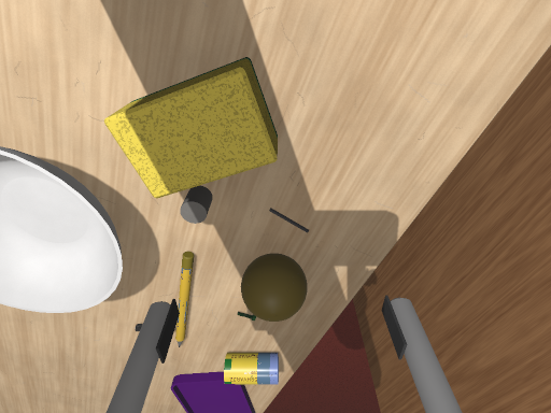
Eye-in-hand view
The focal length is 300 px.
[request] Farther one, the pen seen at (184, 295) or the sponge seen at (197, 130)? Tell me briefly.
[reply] I think the pen.
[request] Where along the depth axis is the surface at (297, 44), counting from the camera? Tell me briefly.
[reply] 0.184 meters from the camera.
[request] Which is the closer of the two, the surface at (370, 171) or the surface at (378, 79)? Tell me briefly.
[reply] Going with the surface at (378, 79).
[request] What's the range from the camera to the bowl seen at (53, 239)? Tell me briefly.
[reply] Depth: 0.266 meters.
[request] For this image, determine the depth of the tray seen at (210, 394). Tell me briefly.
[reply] I'd estimate 0.419 meters.
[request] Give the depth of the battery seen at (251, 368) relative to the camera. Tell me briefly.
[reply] Around 0.340 meters.
